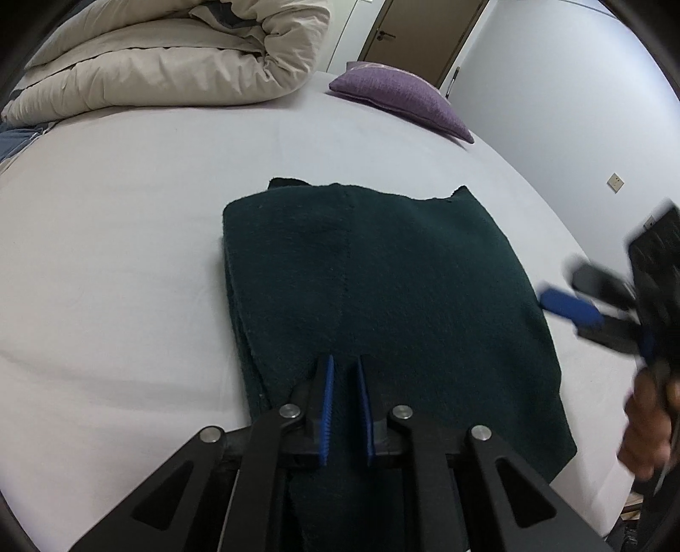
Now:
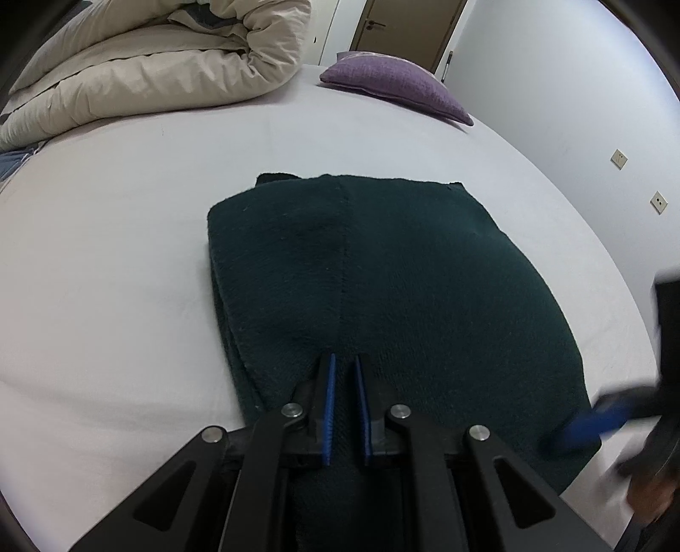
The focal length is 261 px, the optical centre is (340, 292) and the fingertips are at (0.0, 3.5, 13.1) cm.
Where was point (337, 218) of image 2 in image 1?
[339, 223]
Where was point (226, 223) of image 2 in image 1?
[241, 219]
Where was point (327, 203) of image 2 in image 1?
[331, 210]
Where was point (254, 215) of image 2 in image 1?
[266, 214]
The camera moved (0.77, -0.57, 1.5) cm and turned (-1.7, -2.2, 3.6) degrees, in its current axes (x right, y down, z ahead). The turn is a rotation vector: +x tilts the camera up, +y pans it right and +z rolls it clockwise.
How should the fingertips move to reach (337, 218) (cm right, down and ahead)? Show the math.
Match in image 1: (339, 223)
Lens distortion: small
Without the rotation = (339, 223) rotated by (1.7, 2.2, -3.6) degrees = (344, 215)
Disparity in x = 344 - 337 = 7 px, too small to triangulate
Depth by eye ~ 15.0 cm
Right of the camera = (x - centre x) * depth / focal length = (337 - 340) * 15.0 / 261 = -0.2 cm
Down from the camera = (y - centre y) * depth / focal length = (218 - 292) * 15.0 / 261 = -4.3 cm
Offset = (right, down, depth) - fingertips = (-0.2, -4.3, 15.0) - (0.0, 3.5, 13.1) = (-0.2, -7.8, 1.9) cm
Is that point where the fingertips would close? no
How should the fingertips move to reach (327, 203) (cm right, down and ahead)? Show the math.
Match in image 1: (331, 210)
Lens distortion: small
Without the rotation = (331, 210) rotated by (1.7, 2.2, -3.6) degrees = (336, 202)
Disparity in x = 336 - 327 = 9 px, too small to triangulate
Depth by eye ~ 15.4 cm
Right of the camera ~ -0.8 cm
Down from the camera ~ -5.5 cm
Offset = (right, down, depth) - fingertips = (-0.8, -5.5, 15.4) - (0.0, 3.5, 13.1) = (-0.8, -9.0, 2.3) cm
Is that point where the fingertips would close? no
